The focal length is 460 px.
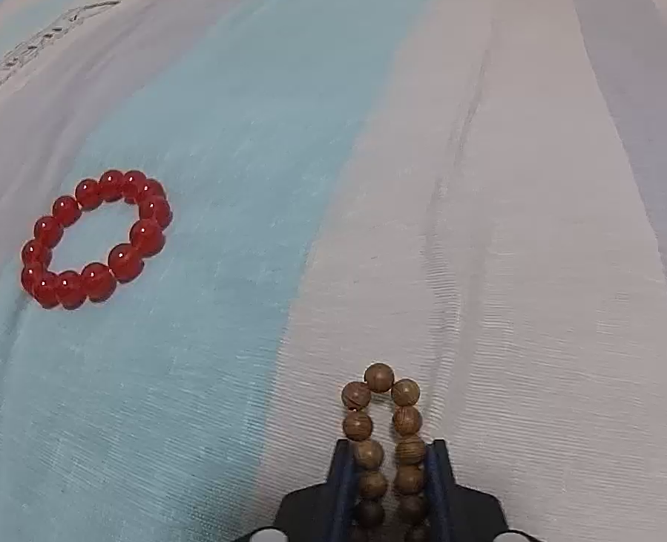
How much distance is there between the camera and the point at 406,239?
0.557 feet

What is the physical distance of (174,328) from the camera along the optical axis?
153 millimetres

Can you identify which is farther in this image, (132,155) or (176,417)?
(132,155)

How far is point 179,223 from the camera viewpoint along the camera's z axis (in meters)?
0.182

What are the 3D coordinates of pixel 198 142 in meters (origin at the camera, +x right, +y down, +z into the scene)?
(-0.068, -0.065, 0.216)

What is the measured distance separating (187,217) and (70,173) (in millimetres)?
90

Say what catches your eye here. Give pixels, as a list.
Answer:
- brown wooden bead bracelet [380,380]

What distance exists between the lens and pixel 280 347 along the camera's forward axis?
0.477ft

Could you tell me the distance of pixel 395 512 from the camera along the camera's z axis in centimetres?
11.2

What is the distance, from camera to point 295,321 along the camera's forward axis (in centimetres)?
15.0

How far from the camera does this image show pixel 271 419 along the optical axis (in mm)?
131

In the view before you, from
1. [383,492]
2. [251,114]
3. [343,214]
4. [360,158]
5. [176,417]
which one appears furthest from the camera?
[251,114]

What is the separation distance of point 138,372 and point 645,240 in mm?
215

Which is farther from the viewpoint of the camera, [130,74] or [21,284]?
[130,74]

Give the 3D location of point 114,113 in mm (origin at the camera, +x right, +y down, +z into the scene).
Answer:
(-133, -98, 243)

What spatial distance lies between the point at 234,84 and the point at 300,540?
0.245m

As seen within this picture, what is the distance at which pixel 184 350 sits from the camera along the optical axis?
147 millimetres

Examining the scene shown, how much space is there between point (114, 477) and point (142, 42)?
0.321 meters
